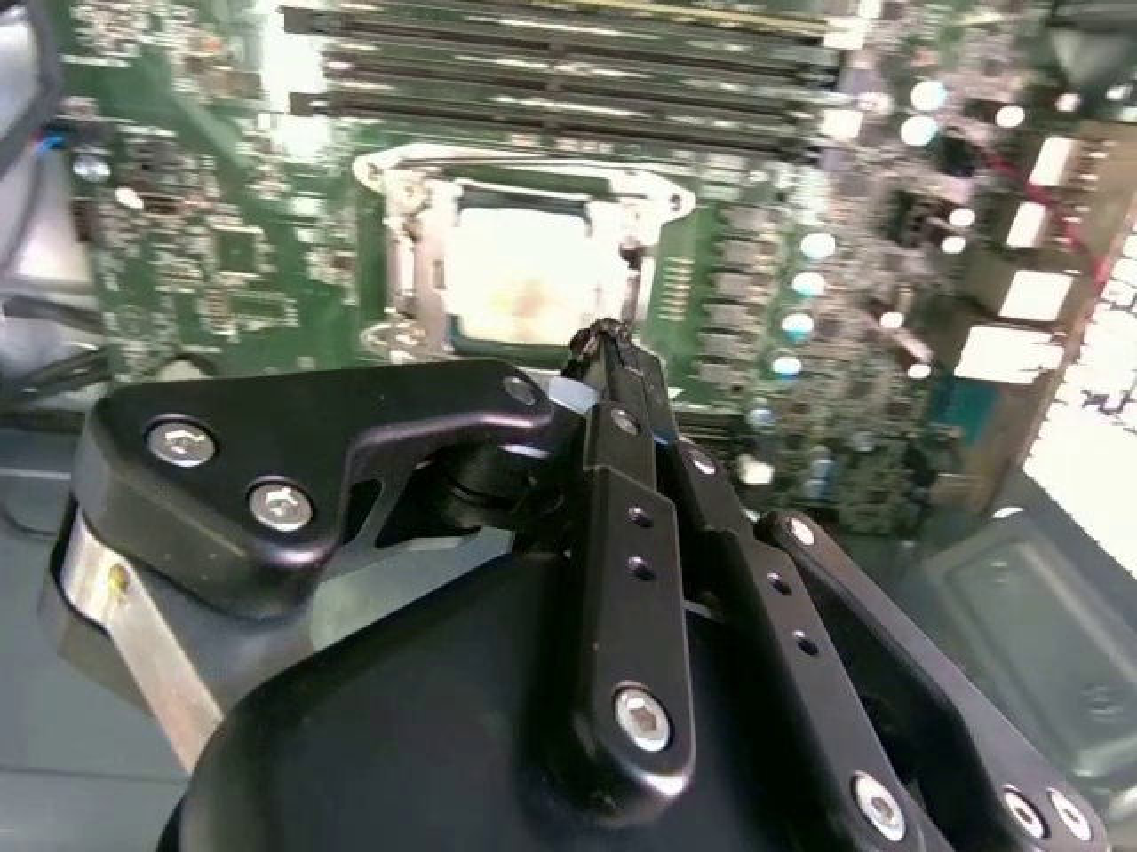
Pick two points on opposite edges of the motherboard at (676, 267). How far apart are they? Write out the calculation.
Actual span ≈ 31.1 cm
Edges: (93, 267), (1097, 267)
Span in pixels = 1097 − 93 = 1004 px
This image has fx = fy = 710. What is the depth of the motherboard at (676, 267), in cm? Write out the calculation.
Depth = focal length × actual span ÷ span in pixels = 710 × 31.1 ÷ 1004 = 22.0 cm
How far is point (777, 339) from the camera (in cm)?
24.0
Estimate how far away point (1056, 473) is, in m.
0.205
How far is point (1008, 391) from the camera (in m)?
0.228
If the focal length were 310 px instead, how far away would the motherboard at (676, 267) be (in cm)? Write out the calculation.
Depth = focal length × actual span ÷ span in pixels = 310 × 31.1 ÷ 1004 = 9.6 cm
